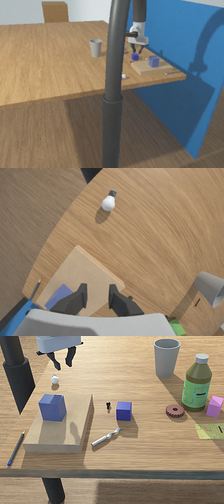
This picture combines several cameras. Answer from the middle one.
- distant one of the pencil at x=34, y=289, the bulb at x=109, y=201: pencil
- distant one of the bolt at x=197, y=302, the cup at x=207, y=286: bolt
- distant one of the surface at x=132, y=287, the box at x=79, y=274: surface at x=132, y=287
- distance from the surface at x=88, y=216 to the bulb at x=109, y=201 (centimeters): 5.4
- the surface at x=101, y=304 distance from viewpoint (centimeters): 21.8
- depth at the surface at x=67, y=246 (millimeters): 210
